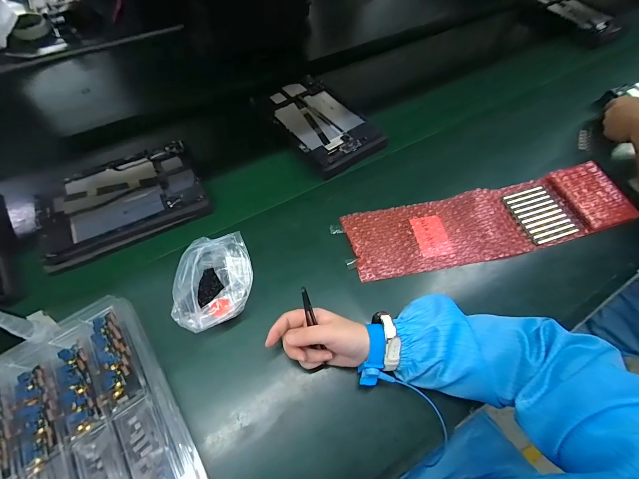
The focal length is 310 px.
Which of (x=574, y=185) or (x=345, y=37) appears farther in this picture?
(x=345, y=37)

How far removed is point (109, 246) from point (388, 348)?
0.43 metres

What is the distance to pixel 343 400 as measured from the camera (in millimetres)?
361

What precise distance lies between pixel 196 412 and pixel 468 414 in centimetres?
32.1

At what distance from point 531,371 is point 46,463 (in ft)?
1.63

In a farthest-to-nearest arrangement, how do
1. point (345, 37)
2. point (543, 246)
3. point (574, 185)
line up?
1. point (345, 37)
2. point (574, 185)
3. point (543, 246)

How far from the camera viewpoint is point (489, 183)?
2.468 ft

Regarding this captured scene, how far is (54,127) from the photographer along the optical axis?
0.77 meters

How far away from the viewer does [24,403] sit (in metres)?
0.33

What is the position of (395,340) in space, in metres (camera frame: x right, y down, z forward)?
(0.085, 0.114, 0.343)

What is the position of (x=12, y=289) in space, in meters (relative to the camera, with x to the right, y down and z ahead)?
(-0.429, 0.070, 0.428)

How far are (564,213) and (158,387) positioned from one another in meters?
0.64

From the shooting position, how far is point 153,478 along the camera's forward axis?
0.980ft

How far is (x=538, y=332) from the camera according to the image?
336 millimetres

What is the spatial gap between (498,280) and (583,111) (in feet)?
1.67

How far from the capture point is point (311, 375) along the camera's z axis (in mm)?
380

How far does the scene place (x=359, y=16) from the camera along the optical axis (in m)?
1.23

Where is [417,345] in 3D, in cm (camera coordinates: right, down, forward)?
(11.1, 12.0, 34.5)

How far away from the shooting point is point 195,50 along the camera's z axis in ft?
2.61

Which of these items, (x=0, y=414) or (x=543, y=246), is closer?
(x=0, y=414)

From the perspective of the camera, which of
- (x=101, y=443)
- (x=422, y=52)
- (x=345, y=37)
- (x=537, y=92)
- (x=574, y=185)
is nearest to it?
(x=101, y=443)

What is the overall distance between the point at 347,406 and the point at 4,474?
1.147 ft

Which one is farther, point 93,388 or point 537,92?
point 537,92
